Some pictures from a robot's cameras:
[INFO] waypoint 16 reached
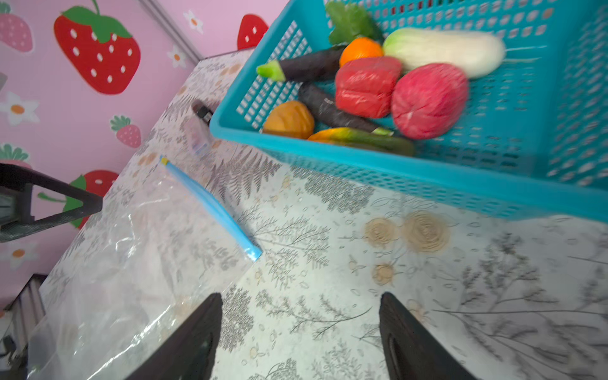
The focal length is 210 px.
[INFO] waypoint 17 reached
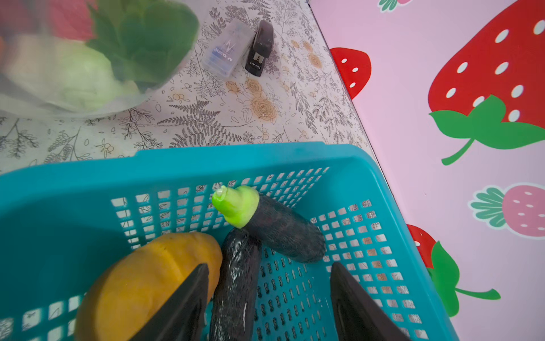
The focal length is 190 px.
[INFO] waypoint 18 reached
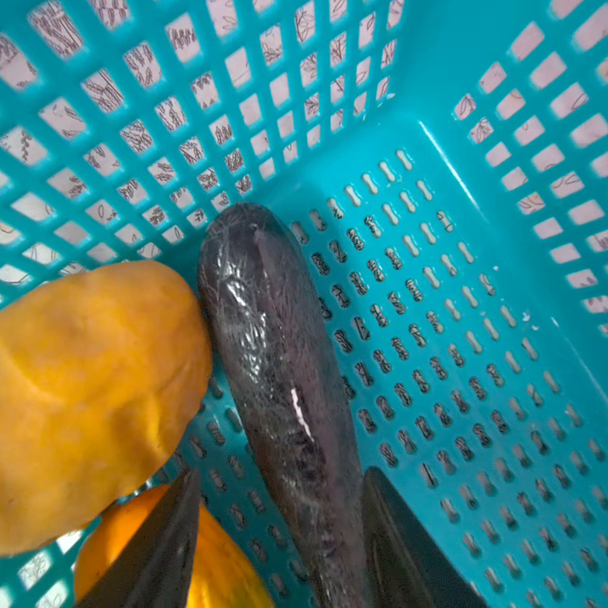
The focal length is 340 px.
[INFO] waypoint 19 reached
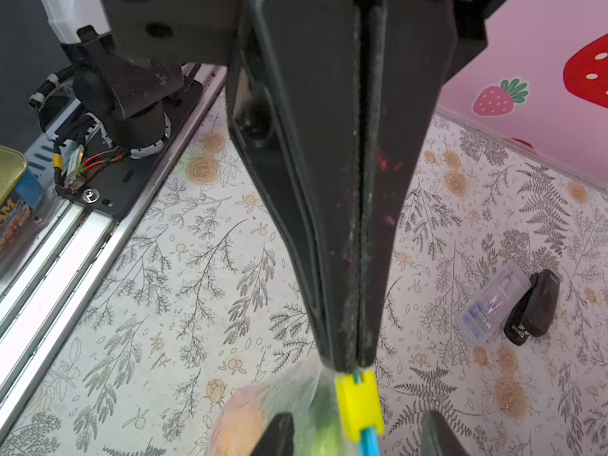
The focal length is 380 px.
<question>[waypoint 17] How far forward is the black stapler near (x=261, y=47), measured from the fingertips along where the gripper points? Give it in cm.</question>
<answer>27.3 cm.</answer>
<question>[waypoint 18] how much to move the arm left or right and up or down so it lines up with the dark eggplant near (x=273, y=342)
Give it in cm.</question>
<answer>Left: 0.1 cm, then up: 2.8 cm.</answer>
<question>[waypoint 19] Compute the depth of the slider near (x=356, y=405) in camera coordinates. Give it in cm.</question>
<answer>8.9 cm.</answer>
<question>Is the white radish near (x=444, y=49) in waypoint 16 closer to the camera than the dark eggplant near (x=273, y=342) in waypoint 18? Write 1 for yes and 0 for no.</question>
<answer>0</answer>
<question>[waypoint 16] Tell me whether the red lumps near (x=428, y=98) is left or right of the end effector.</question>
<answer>Right.</answer>
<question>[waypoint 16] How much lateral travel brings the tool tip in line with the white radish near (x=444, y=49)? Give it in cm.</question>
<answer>Right: 15.8 cm.</answer>
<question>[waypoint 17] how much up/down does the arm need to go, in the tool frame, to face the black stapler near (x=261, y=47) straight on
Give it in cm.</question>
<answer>Up: 10.7 cm.</answer>
